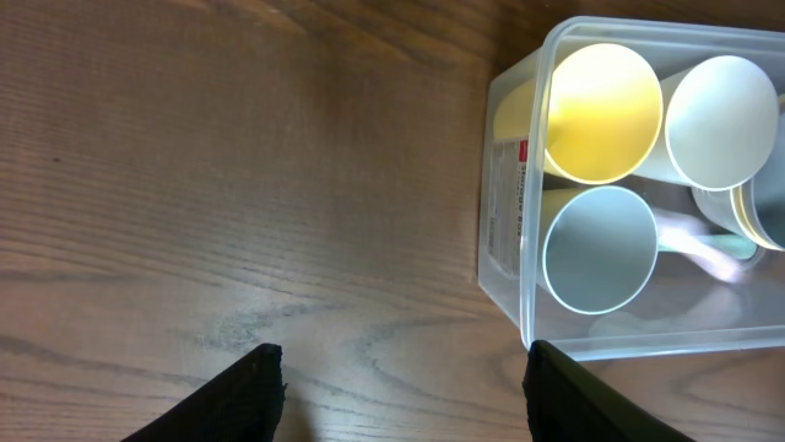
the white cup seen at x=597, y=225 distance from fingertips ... 22.4 centimetres
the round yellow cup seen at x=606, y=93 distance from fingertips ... 23.3 centimetres
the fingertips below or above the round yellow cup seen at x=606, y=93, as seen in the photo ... below
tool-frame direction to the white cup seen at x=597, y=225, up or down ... down
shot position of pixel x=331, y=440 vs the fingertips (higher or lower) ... lower
